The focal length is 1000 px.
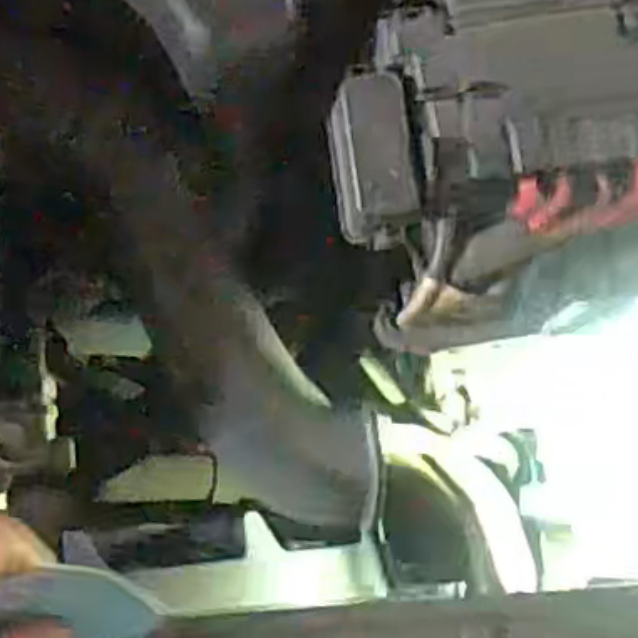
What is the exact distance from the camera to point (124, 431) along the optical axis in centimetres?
53.8

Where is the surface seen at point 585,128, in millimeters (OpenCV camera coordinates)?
(109, -79, 456)

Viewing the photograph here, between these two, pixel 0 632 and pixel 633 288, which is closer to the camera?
pixel 0 632

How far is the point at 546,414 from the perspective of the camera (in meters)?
0.694

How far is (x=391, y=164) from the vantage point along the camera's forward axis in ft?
1.457

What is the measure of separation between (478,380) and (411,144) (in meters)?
0.295

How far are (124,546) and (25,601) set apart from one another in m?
0.274

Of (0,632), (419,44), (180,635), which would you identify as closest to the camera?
(0,632)

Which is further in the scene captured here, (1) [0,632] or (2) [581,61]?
(2) [581,61]

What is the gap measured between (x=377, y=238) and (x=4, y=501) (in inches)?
9.36

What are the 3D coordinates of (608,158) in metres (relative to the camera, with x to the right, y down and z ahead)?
(0.119, -0.066, 0.459)

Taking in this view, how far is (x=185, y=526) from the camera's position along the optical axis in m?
0.554

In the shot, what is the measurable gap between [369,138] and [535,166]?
0.071m

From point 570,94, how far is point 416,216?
0.266 ft

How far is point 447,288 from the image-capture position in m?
0.455

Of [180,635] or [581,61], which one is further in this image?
[581,61]

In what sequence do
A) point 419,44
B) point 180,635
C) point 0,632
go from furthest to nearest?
point 419,44
point 180,635
point 0,632

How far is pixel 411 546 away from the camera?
0.652 meters

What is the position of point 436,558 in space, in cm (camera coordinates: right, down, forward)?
(7.2, 15.3, 64.3)

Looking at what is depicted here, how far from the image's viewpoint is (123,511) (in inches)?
21.24

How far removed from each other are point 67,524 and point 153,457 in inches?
2.37

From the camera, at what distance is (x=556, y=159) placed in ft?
1.489

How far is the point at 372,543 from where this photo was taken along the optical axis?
0.633m
